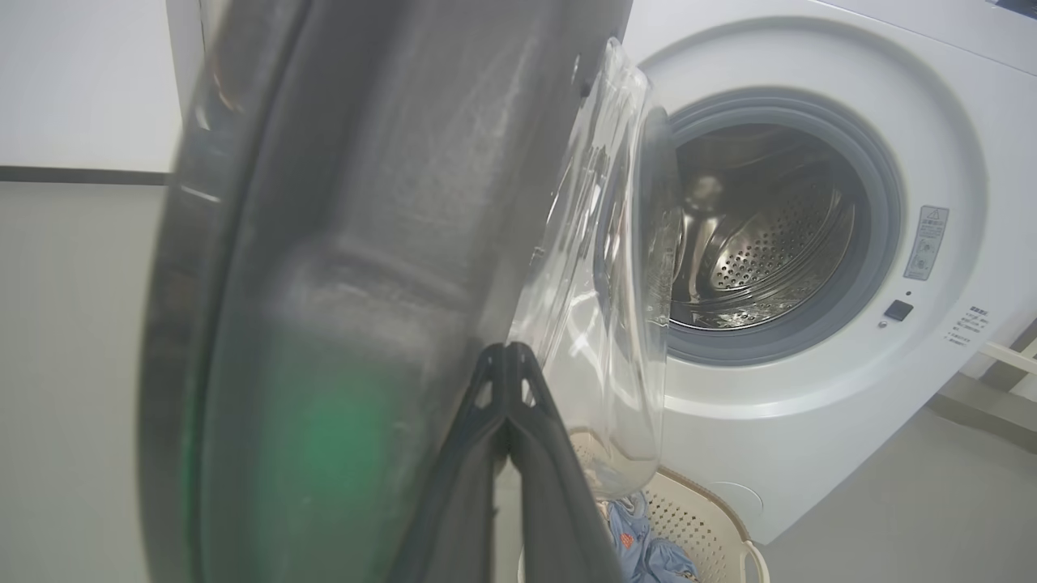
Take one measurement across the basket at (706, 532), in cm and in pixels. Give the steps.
Physical span ~ 8.9 cm
Opposite edges: (686, 552), (730, 510)
Apparent span = sqrt((730 - 686)**2 + (552 - 510)**2) = 61 px
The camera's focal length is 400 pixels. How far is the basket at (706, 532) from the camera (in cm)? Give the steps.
Distance = focal length * physical span / apparent span = 400 * 8.9 / 61 = 58.4 cm
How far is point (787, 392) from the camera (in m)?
0.529
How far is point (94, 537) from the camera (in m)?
0.454
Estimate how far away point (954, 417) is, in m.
1.092
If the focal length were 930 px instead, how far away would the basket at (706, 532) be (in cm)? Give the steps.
Distance = focal length * physical span / apparent span = 930 * 8.9 / 61 = 135.7 cm
